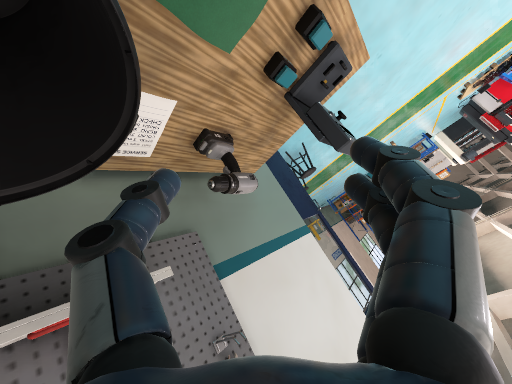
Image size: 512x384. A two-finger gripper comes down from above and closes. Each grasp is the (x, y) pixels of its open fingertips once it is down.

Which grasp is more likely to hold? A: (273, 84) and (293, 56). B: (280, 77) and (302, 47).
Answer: A

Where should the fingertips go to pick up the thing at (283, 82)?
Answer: [[272, 84], [293, 55]]

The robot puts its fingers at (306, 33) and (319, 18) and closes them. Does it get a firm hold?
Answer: No

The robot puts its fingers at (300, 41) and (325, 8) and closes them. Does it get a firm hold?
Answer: Yes

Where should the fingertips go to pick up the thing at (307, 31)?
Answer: [[302, 45], [328, 13]]

